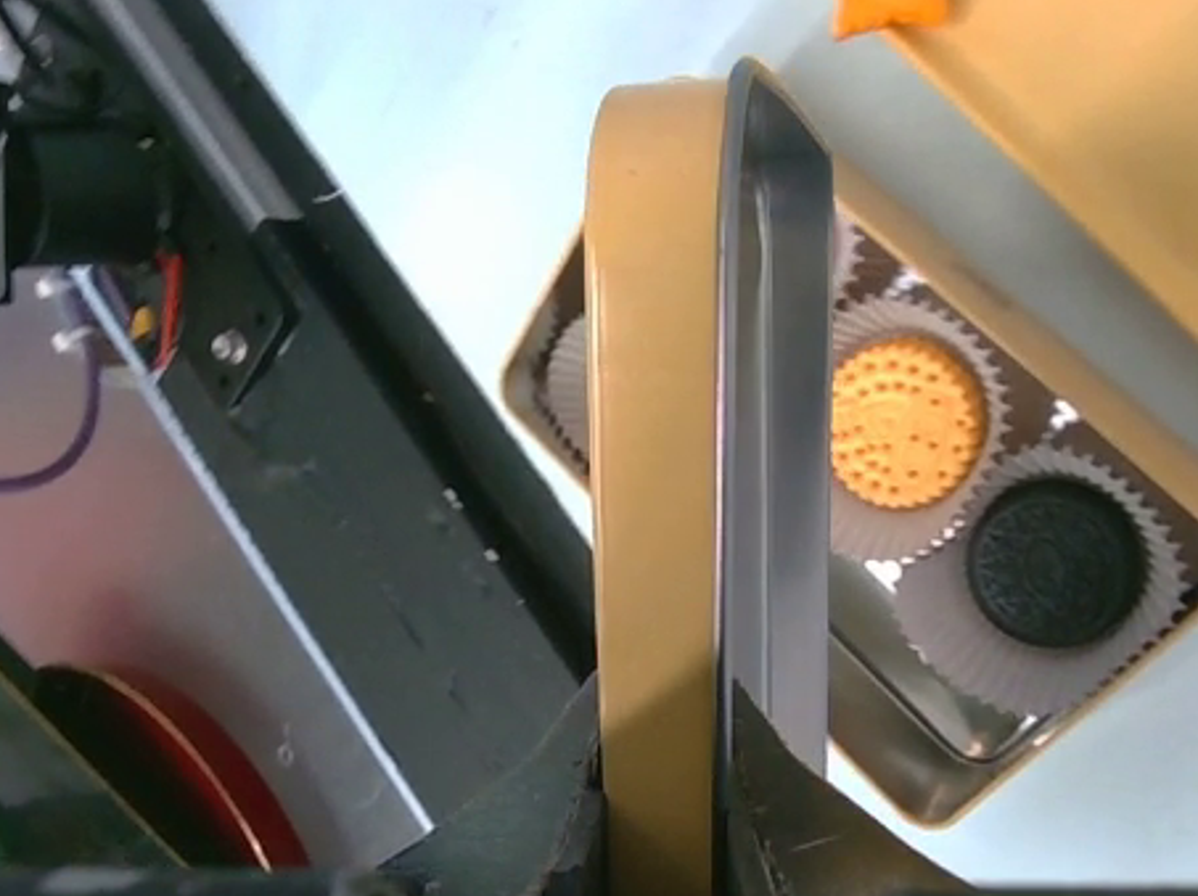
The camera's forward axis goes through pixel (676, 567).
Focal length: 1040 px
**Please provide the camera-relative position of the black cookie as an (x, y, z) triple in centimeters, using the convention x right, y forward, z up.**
[10.1, 27.6, 0.4]

